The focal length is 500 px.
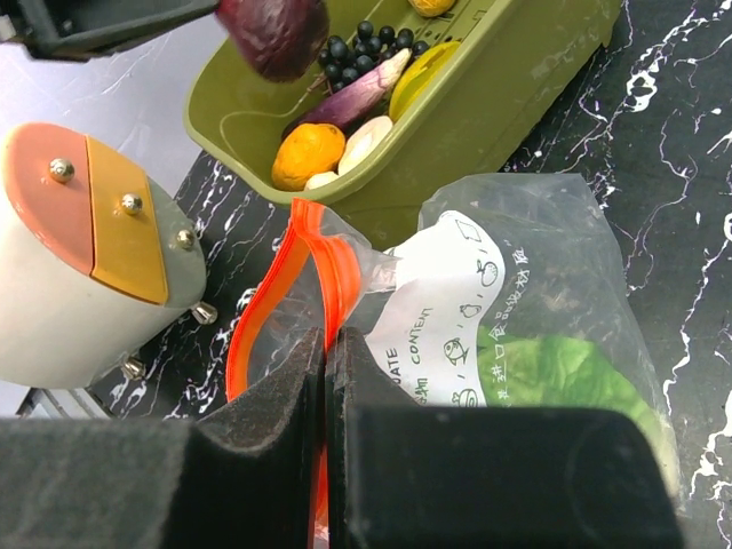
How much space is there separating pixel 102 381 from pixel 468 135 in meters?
0.567

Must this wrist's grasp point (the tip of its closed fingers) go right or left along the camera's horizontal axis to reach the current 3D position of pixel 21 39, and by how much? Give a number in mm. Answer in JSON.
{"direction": "left", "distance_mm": 150}

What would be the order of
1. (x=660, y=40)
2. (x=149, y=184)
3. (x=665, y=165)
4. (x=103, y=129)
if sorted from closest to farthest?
(x=665, y=165)
(x=660, y=40)
(x=149, y=184)
(x=103, y=129)

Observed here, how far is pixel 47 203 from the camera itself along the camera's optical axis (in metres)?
0.435

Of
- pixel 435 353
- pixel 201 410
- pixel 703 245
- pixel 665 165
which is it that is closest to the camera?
pixel 435 353

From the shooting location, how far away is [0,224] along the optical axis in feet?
1.353

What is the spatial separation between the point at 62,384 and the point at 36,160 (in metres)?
0.233

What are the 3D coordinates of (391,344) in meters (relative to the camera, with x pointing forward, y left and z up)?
(0.150, -0.008, -0.021)

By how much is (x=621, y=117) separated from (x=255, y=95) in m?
0.358

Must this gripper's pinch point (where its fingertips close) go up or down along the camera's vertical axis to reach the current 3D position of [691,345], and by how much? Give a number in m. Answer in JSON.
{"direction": "down", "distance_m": 0.030}

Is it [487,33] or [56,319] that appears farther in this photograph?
[56,319]

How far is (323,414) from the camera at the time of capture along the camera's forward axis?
12.3 centimetres

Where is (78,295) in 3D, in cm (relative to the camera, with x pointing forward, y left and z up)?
(43.9, 25.9, -1.9)

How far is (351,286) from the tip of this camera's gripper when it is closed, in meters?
0.025

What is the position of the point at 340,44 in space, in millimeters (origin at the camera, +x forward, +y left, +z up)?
(526, 27, 244)

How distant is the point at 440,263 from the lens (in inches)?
6.24

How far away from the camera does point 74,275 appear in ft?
1.394

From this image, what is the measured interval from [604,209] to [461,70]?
6.93 inches

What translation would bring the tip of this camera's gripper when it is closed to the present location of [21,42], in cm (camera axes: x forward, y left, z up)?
(8.1, 15.2, 12.8)

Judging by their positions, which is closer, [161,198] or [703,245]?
[703,245]

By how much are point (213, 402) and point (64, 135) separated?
0.323 m

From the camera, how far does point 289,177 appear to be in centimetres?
50.8

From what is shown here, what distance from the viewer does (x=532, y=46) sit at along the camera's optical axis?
367mm

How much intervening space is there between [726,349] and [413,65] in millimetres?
361

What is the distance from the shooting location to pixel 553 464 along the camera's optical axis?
0.032 meters

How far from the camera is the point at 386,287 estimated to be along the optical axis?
14.8cm

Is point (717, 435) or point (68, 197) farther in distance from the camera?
point (68, 197)
